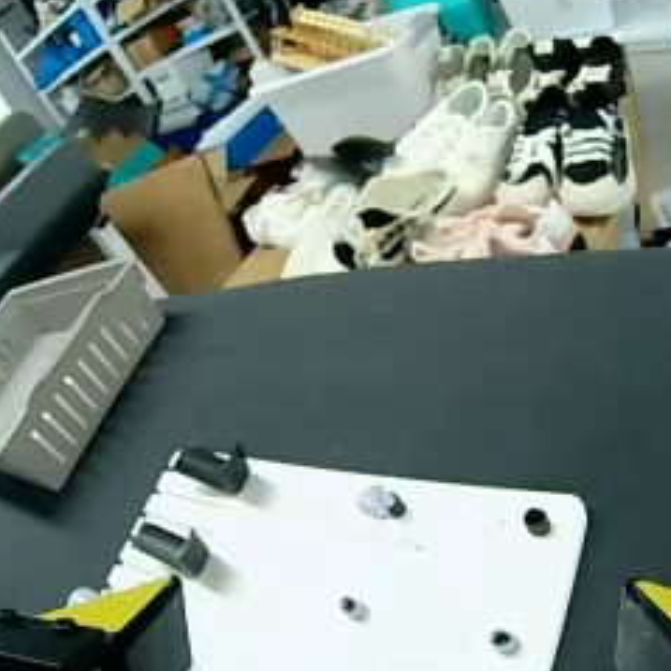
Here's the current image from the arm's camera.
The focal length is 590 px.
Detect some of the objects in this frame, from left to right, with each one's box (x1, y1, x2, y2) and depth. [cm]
cardboard box: [104, 157, 244, 295]; 158.6 cm
cardboard box: [124, 22, 182, 67]; 328.8 cm
white plastic bin: [250, 6, 441, 154]; 113.4 cm
white shoe: [334, 168, 452, 270]; 84.7 cm
white shoe: [444, 98, 517, 213]; 92.3 cm
white shoe: [559, 104, 635, 219]; 78.5 cm

